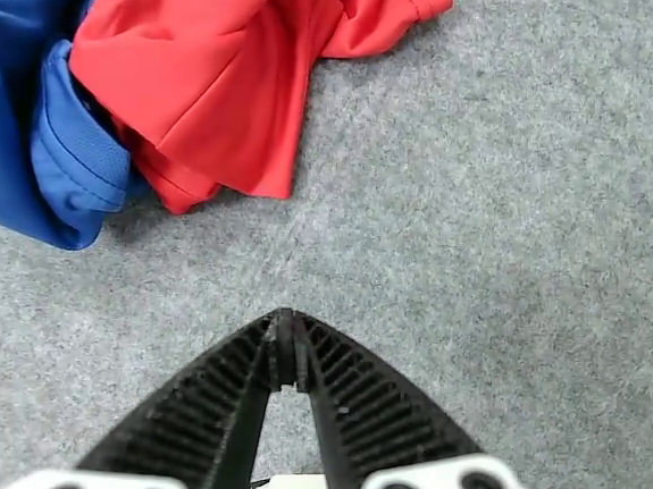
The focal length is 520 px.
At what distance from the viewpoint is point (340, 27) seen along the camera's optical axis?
0.264 m

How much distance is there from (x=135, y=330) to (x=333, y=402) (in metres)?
0.200

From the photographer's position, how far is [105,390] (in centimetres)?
26.9

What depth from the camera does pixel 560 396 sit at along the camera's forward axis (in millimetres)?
259

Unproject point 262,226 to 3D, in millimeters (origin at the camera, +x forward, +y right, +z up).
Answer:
(272, -34, 10)

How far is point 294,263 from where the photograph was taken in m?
0.269

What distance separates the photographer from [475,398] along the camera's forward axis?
0.260 metres

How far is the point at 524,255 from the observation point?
265 millimetres

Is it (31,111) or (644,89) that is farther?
(644,89)

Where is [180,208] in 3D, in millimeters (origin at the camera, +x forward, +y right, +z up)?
(253, -72, 18)

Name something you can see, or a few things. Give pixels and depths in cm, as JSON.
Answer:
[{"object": "red shirt", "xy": [229, 74], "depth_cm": 21.5}, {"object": "dark blue shirt", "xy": [31, 142], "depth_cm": 21.1}]

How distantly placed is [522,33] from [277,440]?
0.807 ft

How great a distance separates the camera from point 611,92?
0.271m

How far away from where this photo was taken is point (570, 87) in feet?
0.894

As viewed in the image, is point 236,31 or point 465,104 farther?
point 465,104

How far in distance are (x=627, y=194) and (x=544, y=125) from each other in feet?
0.176

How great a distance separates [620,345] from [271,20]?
23.3cm

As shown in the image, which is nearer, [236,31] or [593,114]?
[236,31]
